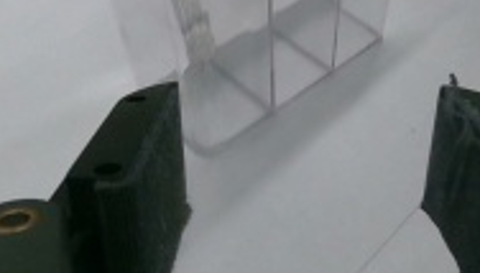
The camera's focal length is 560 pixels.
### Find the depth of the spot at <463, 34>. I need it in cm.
About 30.4 cm from the camera.

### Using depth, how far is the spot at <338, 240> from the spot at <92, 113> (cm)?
Straight line: 14.0 cm.

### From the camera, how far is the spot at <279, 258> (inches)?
Looks like 8.8 in.

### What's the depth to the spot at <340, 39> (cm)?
Depth: 27.9 cm.

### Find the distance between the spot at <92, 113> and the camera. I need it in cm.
Approximately 28.5 cm.

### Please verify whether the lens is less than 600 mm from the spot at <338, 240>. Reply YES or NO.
YES

